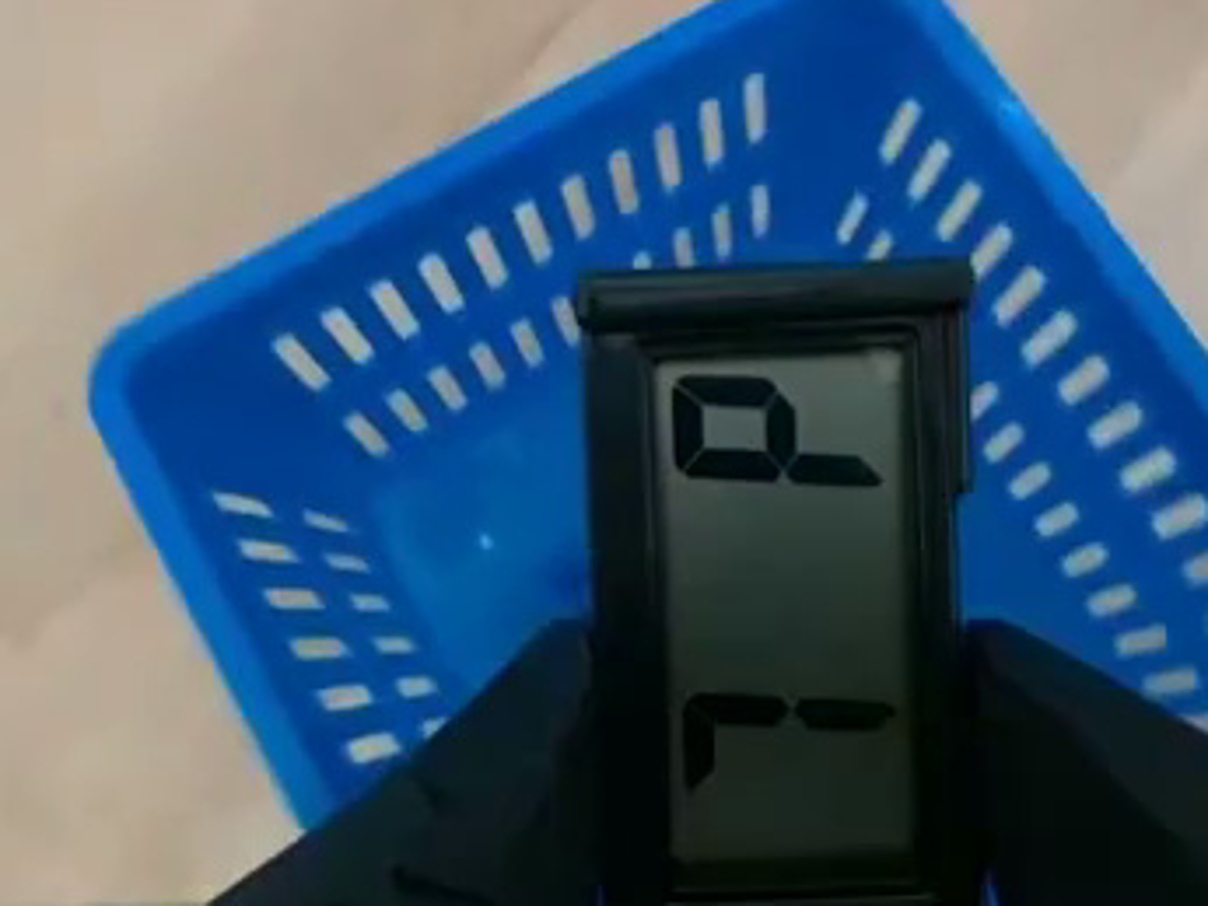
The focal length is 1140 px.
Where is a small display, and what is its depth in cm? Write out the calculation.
Position in the image: (779, 645)
Endpoints: (594, 630), (958, 617)
Size in the image = √((958 - 594)² + (630 - 617)²) = 364 px
Actual size ≈ 3.1 cm
Depth = focal length · actual size / size in the image = 1140 · 3.1 / 364 = 9.7 cm
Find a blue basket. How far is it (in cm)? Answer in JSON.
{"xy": [418, 487], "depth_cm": 20.1}
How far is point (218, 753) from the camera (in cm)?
19.3
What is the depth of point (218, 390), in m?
0.155
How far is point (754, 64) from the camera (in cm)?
16.5
